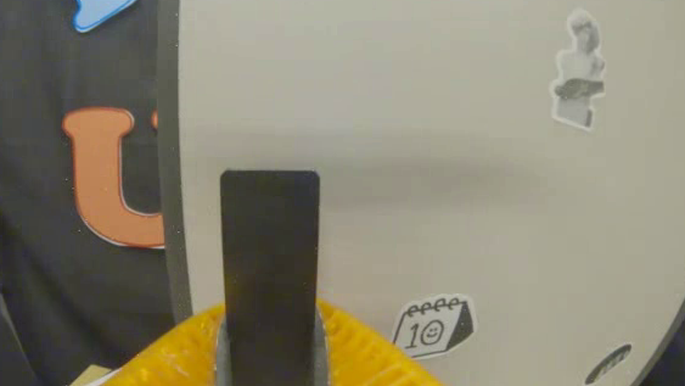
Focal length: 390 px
Query: For the flat black handle at <270, 294> and the white shoe cabinet door at <450, 124>, whose distance to the camera is larger?
Result: the white shoe cabinet door
Query: For the spot at <453, 78> and the spot at <66, 278>, whose distance to the camera is larger?
Result: the spot at <66, 278>
Query: For the spot at <554, 330> and the spot at <118, 308>, whose distance to the camera is larger?
Result: the spot at <118, 308>
Query: For the spot at <129, 262> and the spot at <381, 264>, whose distance to the camera is larger?
Result: the spot at <129, 262>
Query: How far away from the viewer does the spot at <125, 158> sit? A rough figure will do. Say it as you would aloud.
Result: sixty-nine centimetres
Query: Any idea how far the flat black handle at <270, 294> is from the spot at <381, 264>? A rough figure will do. Say it as you would aloud.
Result: six centimetres
Query: How much distance lies between the spot at <129, 262> and the white shoe cabinet door at <450, 124>, point to point? A rough figure will do. Say it as you would aloud.
Result: seventy-eight centimetres
